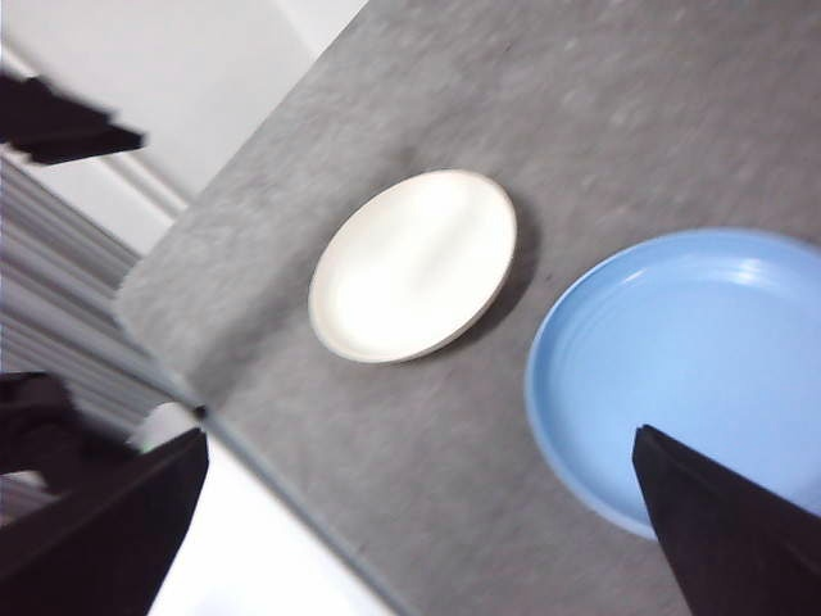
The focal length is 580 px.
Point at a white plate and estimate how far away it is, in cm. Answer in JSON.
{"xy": [413, 263], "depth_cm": 52.5}
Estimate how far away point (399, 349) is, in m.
0.467
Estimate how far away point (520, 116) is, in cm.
56.5
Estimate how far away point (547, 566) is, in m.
0.343
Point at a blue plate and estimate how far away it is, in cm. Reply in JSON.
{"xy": [693, 372], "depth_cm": 35.5}
